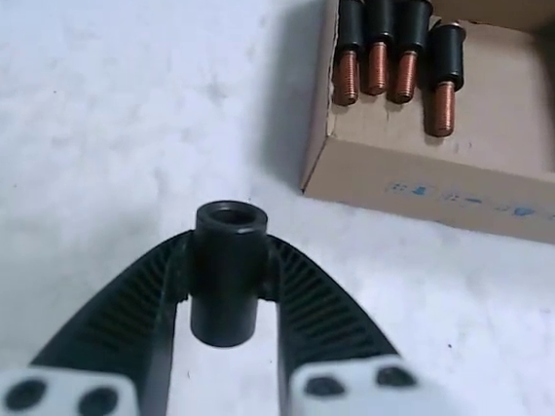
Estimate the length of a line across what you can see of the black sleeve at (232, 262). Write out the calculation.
True size ≈ 4.2 cm
Opposite edges: (232, 201), (232, 346)
Size in the image = 346 − 201 = 145 px
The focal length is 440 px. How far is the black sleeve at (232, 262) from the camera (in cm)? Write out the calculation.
Depth = focal length × true size / size in the image = 440 × 4.2 / 145 = 12.7 cm
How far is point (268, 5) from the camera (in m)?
0.28
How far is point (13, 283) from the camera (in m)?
0.19
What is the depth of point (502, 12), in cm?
25.8
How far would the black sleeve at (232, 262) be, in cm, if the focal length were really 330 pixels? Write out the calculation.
Depth = focal length × true size / size in the image = 330 × 4.2 / 145 = 9.6 cm
